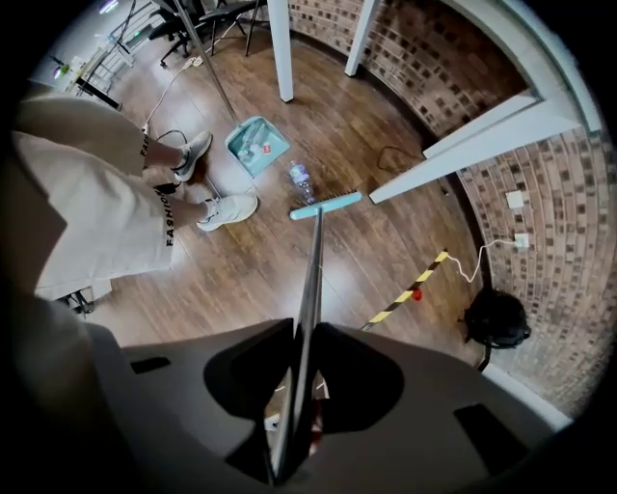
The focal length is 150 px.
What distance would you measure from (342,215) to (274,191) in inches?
12.95

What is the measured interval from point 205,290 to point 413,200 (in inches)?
46.29

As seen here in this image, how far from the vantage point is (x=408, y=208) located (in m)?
0.655

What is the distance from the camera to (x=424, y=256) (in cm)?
67.3

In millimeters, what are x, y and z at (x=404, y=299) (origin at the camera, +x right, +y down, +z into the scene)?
(526, 302, 679)

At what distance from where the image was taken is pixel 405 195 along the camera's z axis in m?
0.650

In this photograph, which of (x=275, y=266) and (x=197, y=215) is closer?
(x=197, y=215)

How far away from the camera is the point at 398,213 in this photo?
25.73 inches

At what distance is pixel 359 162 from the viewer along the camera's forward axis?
632 mm

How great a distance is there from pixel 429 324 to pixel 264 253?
1090 mm

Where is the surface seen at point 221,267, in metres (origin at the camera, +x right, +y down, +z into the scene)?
(-0.415, 0.112, 0.629)

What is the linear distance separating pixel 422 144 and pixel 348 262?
2.817ft

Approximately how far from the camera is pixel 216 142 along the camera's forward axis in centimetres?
59.4

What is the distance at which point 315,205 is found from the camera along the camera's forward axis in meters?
0.452

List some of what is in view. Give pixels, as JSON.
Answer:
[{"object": "walls", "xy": [539, 223]}]

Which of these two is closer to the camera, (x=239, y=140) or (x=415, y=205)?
(x=239, y=140)

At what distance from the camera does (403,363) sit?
0.039m
